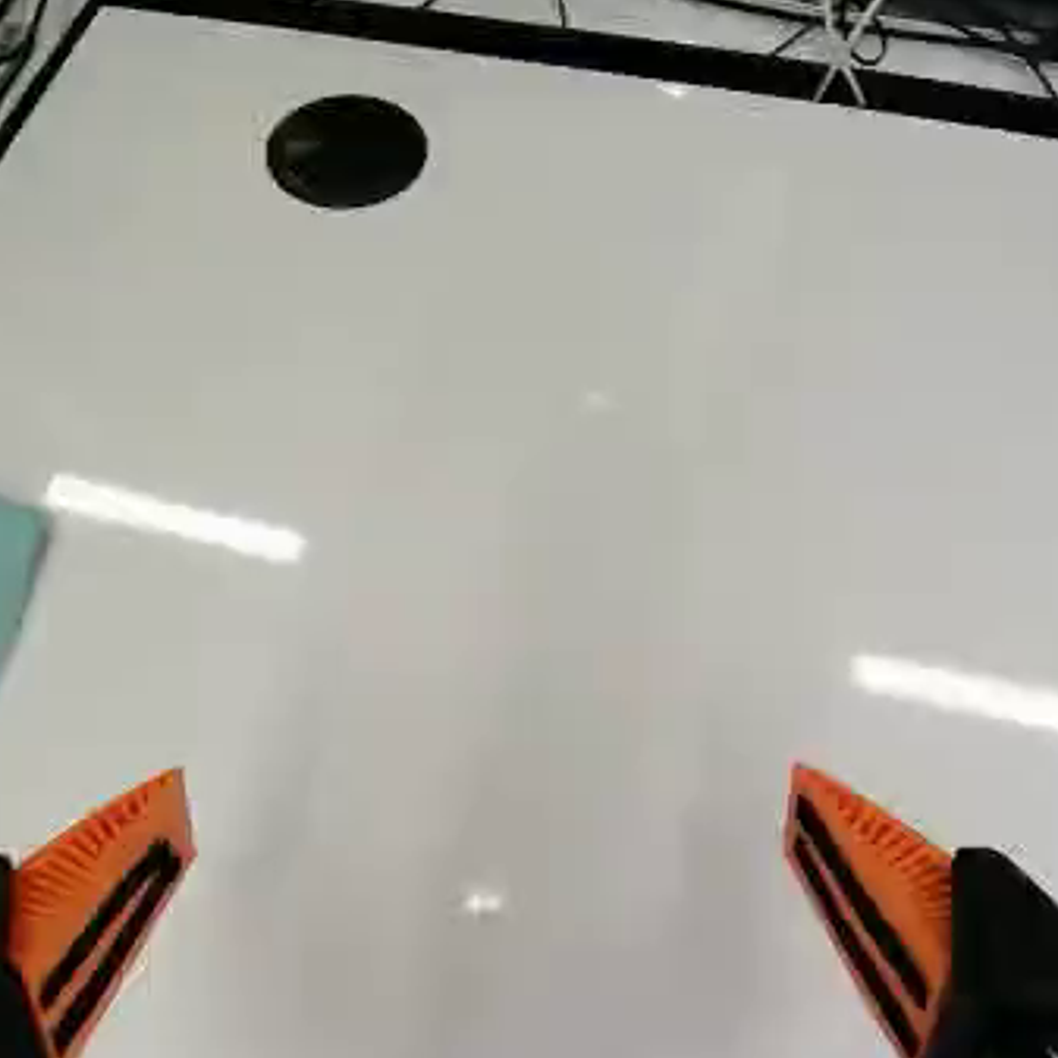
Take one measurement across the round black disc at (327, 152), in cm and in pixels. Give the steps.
Actual span ~ 8.5 cm
Opposite edges: (268, 152), (425, 152)
Span in the image = 425 - 268 = 157 px
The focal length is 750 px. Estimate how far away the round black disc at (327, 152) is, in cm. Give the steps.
Depth = focal length * actual span / span in the image = 750 * 8.5 / 157 = 40.6 cm
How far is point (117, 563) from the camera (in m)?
0.305
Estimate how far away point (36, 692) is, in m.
0.280
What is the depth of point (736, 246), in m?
0.382
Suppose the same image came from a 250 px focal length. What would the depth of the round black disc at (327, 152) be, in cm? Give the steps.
Depth = focal length * actual span / span in the image = 250 * 8.5 / 157 = 13.5 cm
